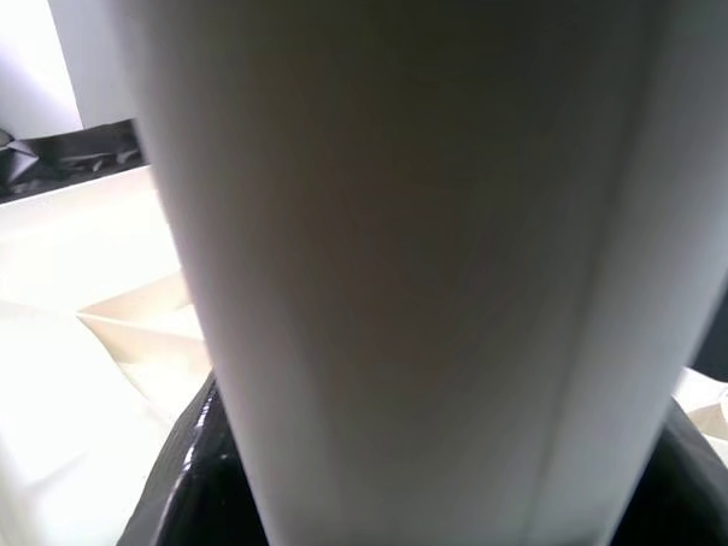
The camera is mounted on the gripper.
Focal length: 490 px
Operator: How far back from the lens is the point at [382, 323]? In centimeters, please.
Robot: 4.9cm
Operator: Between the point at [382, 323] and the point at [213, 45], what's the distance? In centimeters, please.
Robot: 2.9cm
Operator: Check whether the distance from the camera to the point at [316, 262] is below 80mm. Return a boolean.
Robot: true
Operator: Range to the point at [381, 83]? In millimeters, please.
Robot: 39mm
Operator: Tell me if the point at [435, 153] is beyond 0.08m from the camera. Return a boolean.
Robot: false
